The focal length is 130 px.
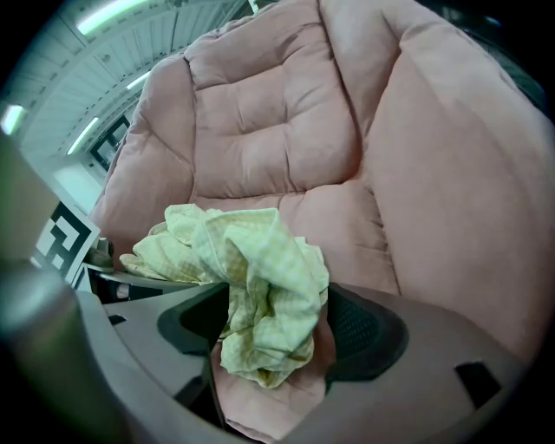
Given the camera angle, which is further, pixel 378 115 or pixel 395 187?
pixel 378 115

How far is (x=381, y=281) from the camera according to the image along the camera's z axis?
0.321 ft

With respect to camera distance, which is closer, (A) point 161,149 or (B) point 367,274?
(B) point 367,274

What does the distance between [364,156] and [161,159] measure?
15.38 inches

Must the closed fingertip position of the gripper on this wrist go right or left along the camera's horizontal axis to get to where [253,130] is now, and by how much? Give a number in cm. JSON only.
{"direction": "left", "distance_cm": 4.0}

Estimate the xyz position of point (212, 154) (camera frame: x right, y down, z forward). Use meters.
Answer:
(-0.140, -0.142, 0.257)

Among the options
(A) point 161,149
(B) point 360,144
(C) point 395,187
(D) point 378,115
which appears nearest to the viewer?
(C) point 395,187

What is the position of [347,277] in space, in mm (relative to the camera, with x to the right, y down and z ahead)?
(76, 63, 122)

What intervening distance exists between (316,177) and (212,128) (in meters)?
0.25

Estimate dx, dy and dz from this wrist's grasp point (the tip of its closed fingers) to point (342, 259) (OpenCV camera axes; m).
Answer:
(0.083, -0.006, 0.032)

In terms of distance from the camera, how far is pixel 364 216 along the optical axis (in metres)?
0.15

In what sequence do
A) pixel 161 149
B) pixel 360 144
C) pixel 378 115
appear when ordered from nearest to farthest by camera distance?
pixel 378 115, pixel 360 144, pixel 161 149

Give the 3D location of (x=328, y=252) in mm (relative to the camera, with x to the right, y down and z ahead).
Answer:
(65, 42, 154)

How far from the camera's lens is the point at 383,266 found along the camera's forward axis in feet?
0.34

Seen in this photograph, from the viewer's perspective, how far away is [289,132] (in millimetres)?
209

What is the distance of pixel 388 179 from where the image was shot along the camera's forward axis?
106 mm

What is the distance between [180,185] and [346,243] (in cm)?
33.6

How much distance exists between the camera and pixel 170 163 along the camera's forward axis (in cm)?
23.7

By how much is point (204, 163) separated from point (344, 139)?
0.28m

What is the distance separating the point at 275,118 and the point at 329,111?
0.342ft

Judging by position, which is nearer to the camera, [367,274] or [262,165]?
[367,274]

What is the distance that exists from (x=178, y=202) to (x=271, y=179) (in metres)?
0.21

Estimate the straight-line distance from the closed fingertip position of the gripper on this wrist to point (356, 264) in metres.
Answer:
0.10

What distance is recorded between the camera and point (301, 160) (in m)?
0.21

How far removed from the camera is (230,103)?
220mm

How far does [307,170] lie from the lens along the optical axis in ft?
0.69
